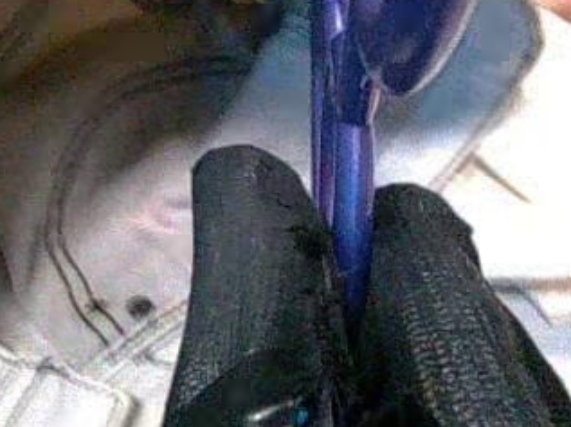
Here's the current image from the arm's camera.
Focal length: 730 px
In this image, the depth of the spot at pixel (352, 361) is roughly 7.0cm.
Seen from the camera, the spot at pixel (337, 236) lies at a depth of 8.2cm.
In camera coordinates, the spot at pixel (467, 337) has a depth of 6.5cm.
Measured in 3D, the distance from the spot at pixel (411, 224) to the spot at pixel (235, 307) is 2.4cm.
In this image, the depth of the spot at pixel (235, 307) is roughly 6.6cm.
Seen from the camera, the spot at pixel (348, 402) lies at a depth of 6.5cm.
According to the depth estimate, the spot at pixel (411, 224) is 8.0cm from the camera.
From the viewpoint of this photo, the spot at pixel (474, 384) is 6.2cm away.
